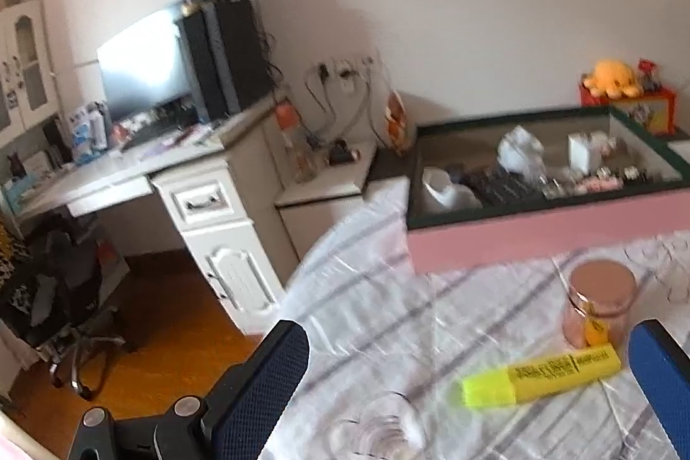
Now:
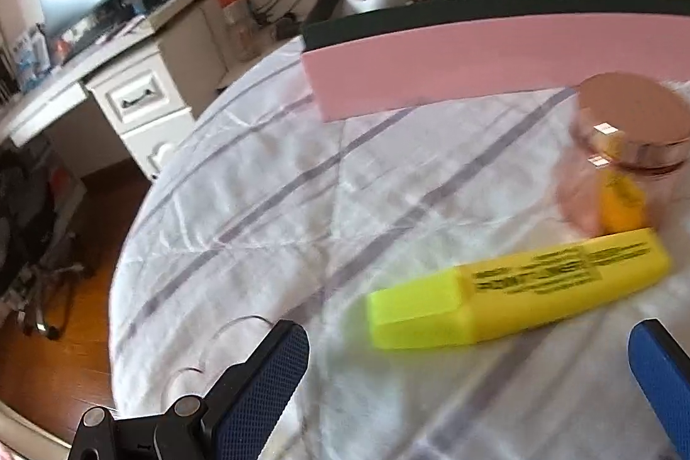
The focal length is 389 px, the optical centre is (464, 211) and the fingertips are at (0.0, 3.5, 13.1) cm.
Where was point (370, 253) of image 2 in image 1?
[458, 360]
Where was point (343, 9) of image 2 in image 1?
[427, 200]
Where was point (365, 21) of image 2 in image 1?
[445, 216]
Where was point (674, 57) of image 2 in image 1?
[649, 221]
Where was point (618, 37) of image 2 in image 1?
[608, 218]
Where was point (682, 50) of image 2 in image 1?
[654, 216]
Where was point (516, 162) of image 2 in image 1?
[539, 308]
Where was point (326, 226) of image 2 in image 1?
[431, 345]
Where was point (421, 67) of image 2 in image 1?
[480, 245]
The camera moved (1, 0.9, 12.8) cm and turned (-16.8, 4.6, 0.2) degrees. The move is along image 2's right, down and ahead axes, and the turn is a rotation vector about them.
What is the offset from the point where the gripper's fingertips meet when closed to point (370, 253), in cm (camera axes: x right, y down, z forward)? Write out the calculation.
Same point in image 1: (458, 360)
Lens distortion: small
With the camera's turn undone = (458, 360) rotated by (16.8, -4.6, -0.2) degrees = (428, 240)
Shift in x = 428 - 370 = 58 px
Pixels from centre = 428 - 464 = -36 px
Depth = (focal length · move right - pixels from centre · move ahead) / shift = (389 · 1 - (-36) · 12.8) / 58 = (389 - (-460.8)) / 58 = 849.8 / 58 = 14.7 cm
Right of the camera = (x - centre x) · depth / focal length = (370 - 464) · 14.7 / 389 = -3.6 cm
Down from the camera = (y - centre y) · depth / focal length = (253 - 211) · 14.7 / 389 = 1.6 cm
From the fingertips = (right, down, depth) - fingertips = (-3.6, 1.6, 14.7) - (0.0, 3.5, 13.1) = (-3.6, -1.9, 1.6) cm
Would closing now pinch that exact spot? no
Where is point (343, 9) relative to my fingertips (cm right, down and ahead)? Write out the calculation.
Same point in image 1: (427, 200)
Lens distortion: too large to triangulate
Depth by eye ≈ 22.0 cm
Right of the camera ≈ -7.9 cm
Down from the camera ≈ -13.1 cm
From the fingertips = (right, down, depth) - fingertips = (-7.9, -13.1, 22.0) - (0.0, 3.5, 13.1) = (-7.9, -16.6, 8.9) cm
Would closing now pinch that exact spot? no
